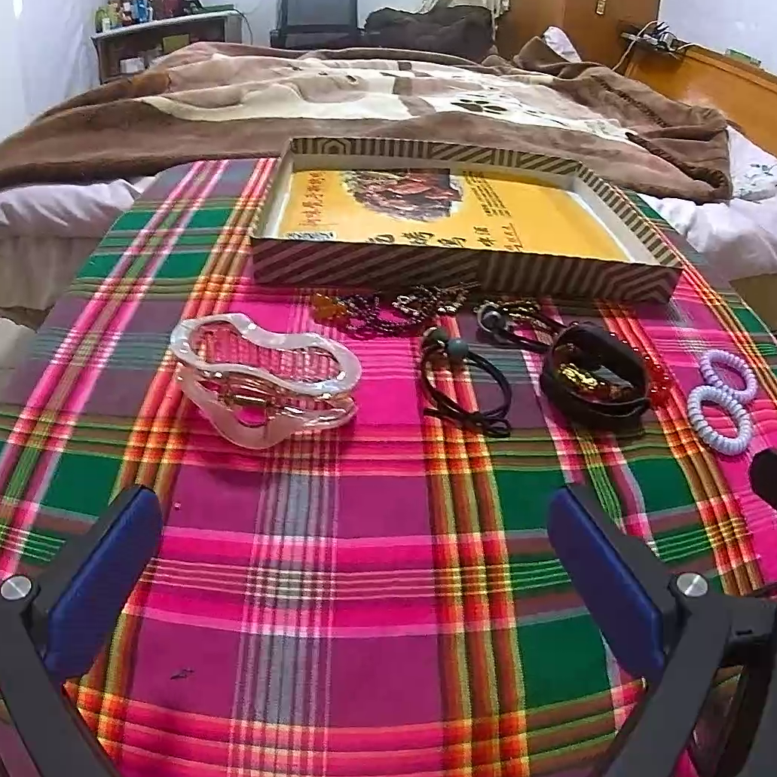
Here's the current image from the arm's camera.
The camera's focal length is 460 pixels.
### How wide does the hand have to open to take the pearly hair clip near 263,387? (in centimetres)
5.5

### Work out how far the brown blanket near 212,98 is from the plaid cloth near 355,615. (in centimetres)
86.5

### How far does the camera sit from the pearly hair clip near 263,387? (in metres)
0.193

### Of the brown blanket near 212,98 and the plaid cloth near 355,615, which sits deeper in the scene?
brown blanket

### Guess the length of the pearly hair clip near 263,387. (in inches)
3.3

